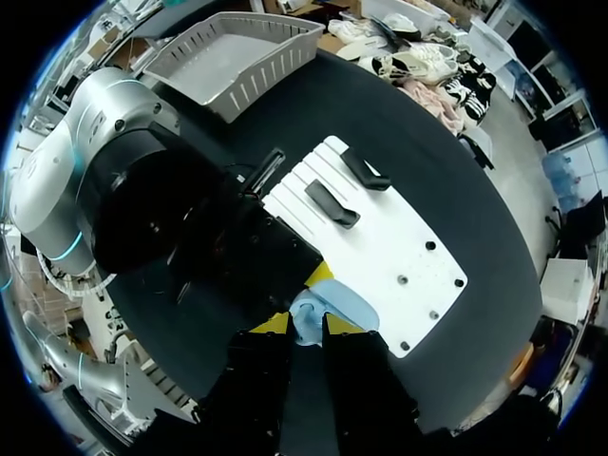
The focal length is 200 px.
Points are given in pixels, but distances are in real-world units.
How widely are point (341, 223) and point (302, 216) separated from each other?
2.11 inches

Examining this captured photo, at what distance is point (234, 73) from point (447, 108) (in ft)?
2.04

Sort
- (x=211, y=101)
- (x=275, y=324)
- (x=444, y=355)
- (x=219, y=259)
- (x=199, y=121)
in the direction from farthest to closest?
(x=199, y=121) → (x=444, y=355) → (x=211, y=101) → (x=219, y=259) → (x=275, y=324)

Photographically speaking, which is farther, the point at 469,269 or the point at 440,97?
the point at 440,97

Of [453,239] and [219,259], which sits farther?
[453,239]

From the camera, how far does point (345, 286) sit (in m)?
0.11

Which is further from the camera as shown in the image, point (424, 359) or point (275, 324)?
point (424, 359)

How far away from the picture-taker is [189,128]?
0.887 ft

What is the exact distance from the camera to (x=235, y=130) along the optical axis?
0.26 meters

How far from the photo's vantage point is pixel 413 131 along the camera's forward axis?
9.82 inches

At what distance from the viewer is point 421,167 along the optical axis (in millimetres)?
247

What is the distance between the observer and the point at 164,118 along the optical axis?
0.11 metres

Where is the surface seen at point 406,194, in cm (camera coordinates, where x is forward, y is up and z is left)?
(24.7, 6.1, -13.4)

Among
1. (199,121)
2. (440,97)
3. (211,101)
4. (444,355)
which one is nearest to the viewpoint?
(211,101)

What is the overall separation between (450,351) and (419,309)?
0.13 metres

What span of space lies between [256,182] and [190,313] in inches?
10.12

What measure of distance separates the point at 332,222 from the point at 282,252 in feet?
0.44

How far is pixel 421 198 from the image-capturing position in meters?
0.25

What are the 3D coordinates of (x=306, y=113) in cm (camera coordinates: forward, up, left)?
(25.9, 18.8, 0.3)

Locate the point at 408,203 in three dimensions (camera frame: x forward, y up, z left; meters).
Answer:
(0.240, 0.046, -0.132)

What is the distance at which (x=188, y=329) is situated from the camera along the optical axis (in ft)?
0.85

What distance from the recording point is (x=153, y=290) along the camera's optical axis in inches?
10.38

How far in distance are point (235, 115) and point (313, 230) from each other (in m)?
0.22
